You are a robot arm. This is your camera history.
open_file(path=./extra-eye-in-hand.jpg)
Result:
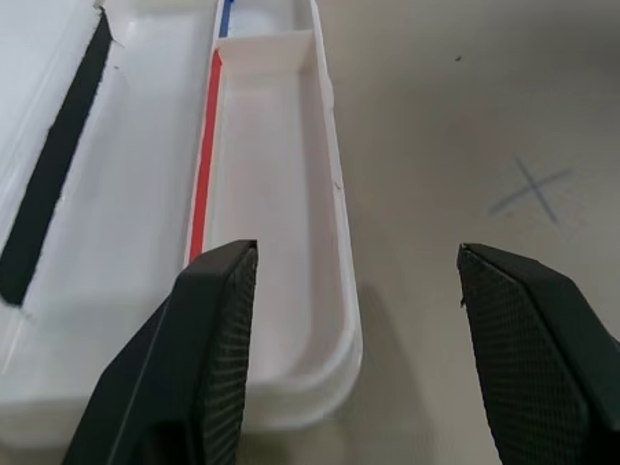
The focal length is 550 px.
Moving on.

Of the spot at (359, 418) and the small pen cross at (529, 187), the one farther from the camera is the small pen cross at (529, 187).
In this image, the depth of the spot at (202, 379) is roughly 6.3 centimetres.
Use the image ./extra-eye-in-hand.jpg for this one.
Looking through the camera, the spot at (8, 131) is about 14.6 centimetres away.
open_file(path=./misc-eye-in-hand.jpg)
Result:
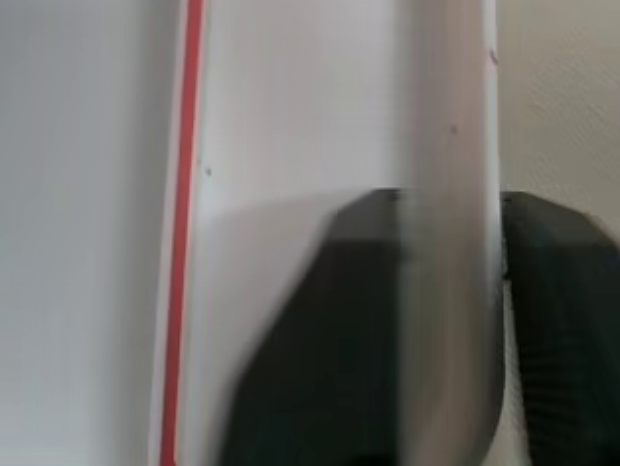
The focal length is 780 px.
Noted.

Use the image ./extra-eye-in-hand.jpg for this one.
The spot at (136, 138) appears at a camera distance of 18.3 centimetres.
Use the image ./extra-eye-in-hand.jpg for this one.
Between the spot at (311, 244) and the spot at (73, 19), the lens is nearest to the spot at (311, 244).
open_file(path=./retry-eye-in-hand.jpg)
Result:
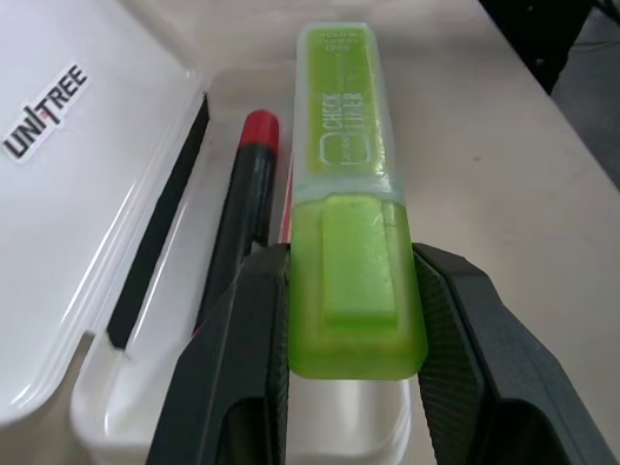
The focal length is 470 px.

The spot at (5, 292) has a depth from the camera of 12.3 centimetres.
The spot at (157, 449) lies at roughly 5.5 centimetres from the camera.
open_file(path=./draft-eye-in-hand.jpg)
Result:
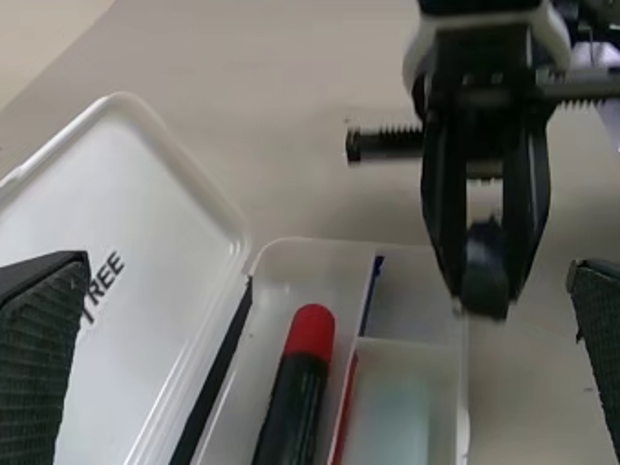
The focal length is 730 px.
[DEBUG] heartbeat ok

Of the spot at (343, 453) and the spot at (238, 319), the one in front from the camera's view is the spot at (343, 453).
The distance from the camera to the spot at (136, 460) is 21.6 centimetres.
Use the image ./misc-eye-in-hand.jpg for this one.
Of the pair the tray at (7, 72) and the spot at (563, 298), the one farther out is the tray at (7, 72).
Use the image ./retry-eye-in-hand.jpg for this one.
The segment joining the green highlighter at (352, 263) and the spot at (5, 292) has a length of 9.5 centimetres.
